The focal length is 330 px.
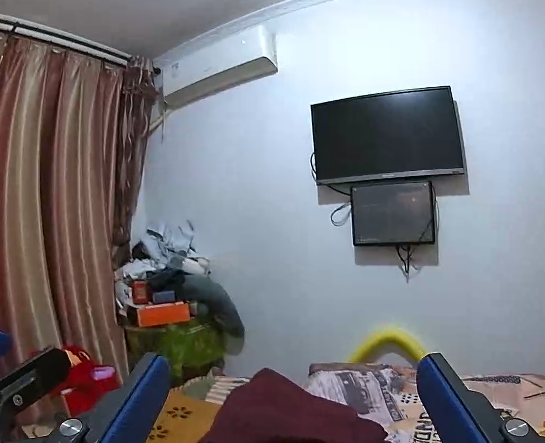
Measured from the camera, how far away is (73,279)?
5.166 feet

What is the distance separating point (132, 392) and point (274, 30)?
2.18 m

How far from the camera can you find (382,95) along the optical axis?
1.49 metres

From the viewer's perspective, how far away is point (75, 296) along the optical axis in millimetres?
1561

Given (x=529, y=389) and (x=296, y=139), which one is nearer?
(x=529, y=389)

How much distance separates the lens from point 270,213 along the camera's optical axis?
1.82 m

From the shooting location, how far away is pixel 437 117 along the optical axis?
1.36 m

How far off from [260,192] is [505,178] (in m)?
1.27

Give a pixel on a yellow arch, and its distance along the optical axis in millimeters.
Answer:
(390, 339), 1454 millimeters

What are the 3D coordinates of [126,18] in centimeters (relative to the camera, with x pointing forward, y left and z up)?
(170.4, 92.9, 132.6)

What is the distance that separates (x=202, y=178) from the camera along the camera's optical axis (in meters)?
2.06

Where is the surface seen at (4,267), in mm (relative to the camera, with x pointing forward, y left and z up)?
(1264, 1341, -165)

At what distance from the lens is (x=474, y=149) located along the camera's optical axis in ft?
4.35

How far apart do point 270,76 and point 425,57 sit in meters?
0.88

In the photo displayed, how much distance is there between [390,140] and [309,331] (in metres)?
1.05

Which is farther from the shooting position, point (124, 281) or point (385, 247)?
point (124, 281)

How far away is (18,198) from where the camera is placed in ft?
4.54

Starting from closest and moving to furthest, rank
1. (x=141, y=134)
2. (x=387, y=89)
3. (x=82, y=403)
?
(x=82, y=403) < (x=387, y=89) < (x=141, y=134)
